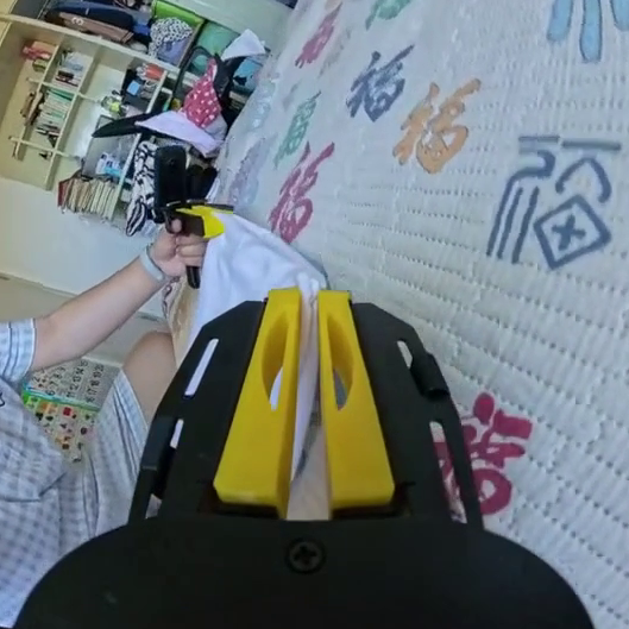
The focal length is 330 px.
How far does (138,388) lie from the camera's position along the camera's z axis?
0.71 meters

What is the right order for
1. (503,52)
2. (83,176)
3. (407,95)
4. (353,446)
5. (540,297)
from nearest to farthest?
(353,446) < (540,297) < (503,52) < (407,95) < (83,176)

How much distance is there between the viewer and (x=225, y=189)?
682 mm

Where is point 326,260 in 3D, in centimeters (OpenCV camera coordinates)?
(0.9, -4.3, 26.5)

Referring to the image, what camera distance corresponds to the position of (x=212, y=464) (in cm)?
6.4

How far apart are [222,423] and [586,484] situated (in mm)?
124

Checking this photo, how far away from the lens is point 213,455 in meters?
0.07

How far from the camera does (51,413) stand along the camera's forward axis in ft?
4.91

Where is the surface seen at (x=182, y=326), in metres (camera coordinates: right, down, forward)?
(-0.290, 0.027, 0.701)

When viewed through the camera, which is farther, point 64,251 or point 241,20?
point 64,251

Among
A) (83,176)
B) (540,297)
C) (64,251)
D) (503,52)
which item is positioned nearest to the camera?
(540,297)

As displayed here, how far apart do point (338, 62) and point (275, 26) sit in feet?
8.04

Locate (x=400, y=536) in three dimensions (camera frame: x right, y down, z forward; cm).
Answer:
(1.4, 3.8, 4.8)

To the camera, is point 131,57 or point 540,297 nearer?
point 540,297

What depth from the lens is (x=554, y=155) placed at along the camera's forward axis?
0.390ft

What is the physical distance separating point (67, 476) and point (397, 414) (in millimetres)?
656

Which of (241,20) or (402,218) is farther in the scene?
(241,20)

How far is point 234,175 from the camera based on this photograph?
64.1 centimetres

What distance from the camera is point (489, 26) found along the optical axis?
0.500 ft

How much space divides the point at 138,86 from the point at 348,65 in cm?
260.2

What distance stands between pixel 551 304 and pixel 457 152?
0.11 m

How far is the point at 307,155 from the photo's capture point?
13.62 inches

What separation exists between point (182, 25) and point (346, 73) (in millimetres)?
2459
